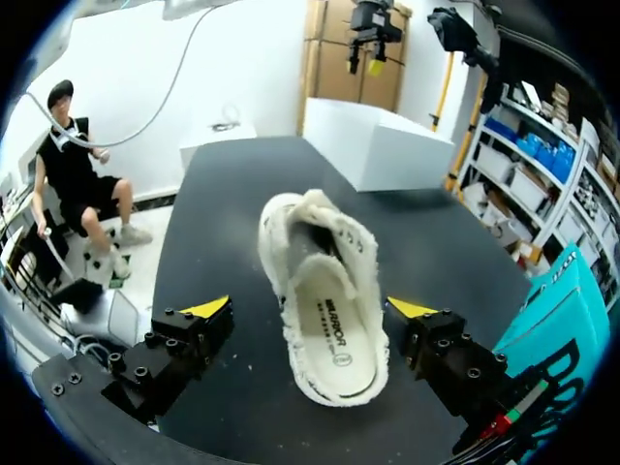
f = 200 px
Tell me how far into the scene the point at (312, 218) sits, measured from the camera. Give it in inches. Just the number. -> 8.3
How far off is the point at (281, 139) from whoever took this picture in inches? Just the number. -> 24.4
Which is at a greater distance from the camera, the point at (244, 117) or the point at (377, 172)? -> point at (244, 117)
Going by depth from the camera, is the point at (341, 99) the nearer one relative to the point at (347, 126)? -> nope
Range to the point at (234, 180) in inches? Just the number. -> 15.6
